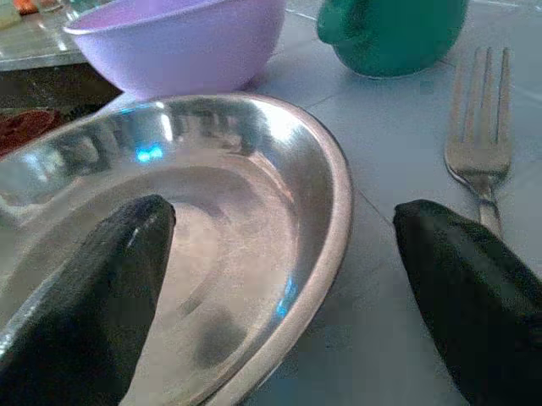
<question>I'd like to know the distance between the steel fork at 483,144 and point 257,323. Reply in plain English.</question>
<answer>111 millimetres</answer>
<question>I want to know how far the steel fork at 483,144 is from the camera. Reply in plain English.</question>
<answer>About 136 millimetres.</answer>
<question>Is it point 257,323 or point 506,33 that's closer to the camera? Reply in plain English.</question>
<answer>Point 257,323, by the look of it.</answer>
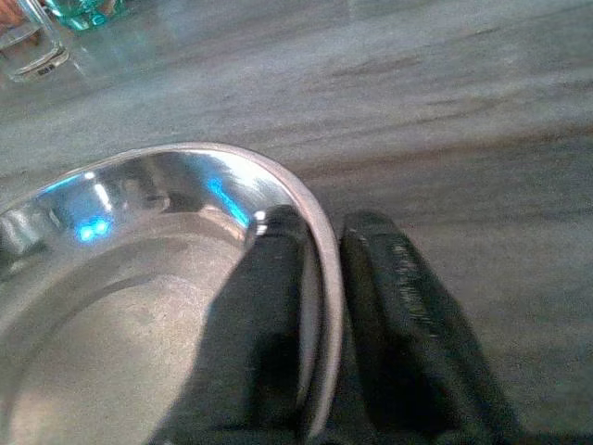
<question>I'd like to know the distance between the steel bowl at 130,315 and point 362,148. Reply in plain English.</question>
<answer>111 millimetres</answer>
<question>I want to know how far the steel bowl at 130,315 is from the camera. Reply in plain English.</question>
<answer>About 143 millimetres.</answer>
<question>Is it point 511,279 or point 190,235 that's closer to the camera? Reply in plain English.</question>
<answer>Point 511,279, by the look of it.</answer>
